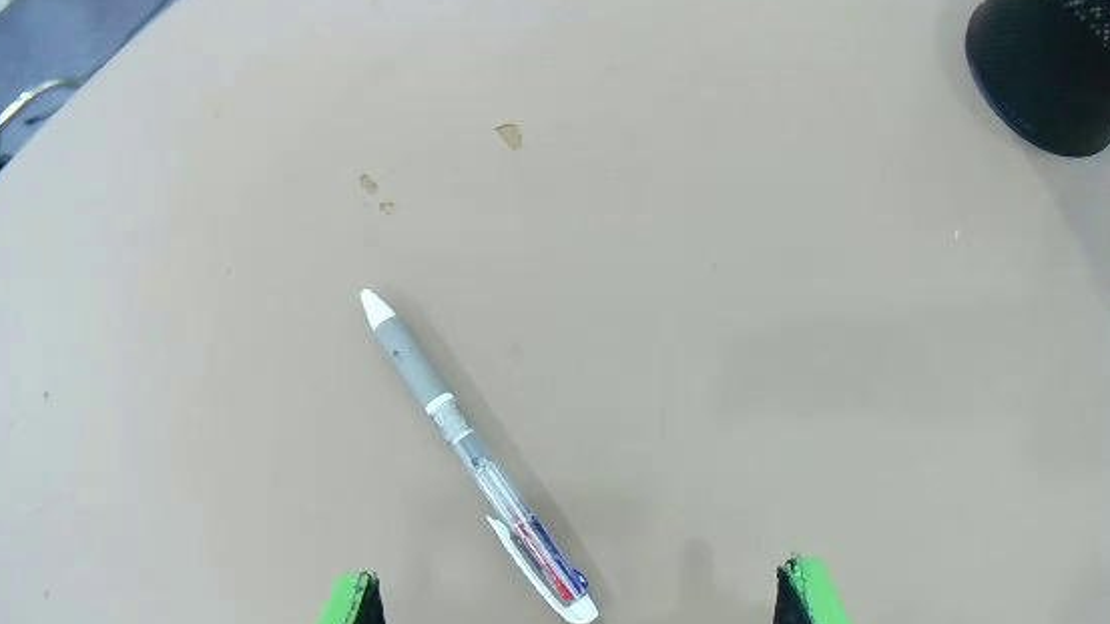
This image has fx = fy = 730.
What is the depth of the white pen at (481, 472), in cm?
26.0
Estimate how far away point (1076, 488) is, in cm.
21.8
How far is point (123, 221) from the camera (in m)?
0.285
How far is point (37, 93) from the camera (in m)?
1.131
